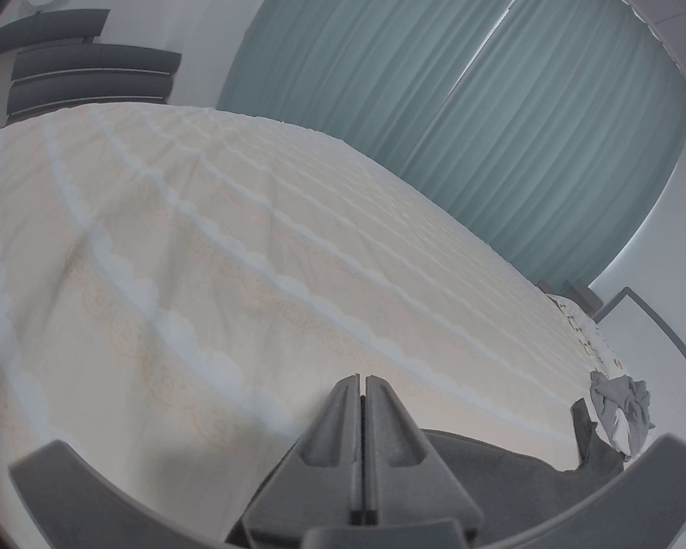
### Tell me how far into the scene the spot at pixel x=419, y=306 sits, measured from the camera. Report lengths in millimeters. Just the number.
217

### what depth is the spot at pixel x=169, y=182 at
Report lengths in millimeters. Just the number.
164

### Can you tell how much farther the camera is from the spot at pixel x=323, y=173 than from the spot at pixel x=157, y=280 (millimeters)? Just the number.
290

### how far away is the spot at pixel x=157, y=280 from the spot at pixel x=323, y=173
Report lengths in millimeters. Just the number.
355

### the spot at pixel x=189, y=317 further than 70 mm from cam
Yes

